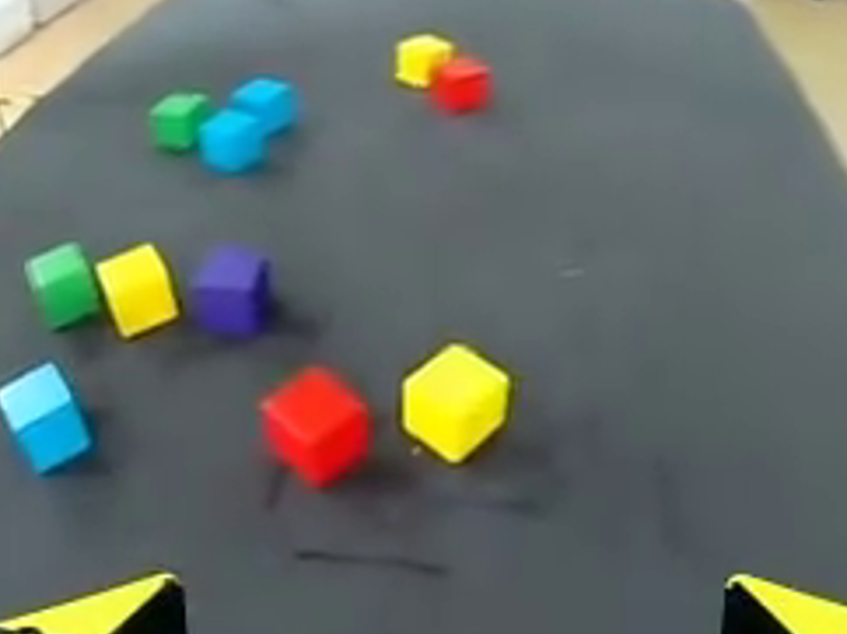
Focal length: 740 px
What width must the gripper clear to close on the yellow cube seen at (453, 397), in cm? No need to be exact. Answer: 4 centimeters
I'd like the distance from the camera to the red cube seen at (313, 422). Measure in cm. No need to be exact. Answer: 28 centimeters
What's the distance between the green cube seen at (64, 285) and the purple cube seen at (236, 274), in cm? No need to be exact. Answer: 10 centimeters
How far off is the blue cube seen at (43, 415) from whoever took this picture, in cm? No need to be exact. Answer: 27 centimeters
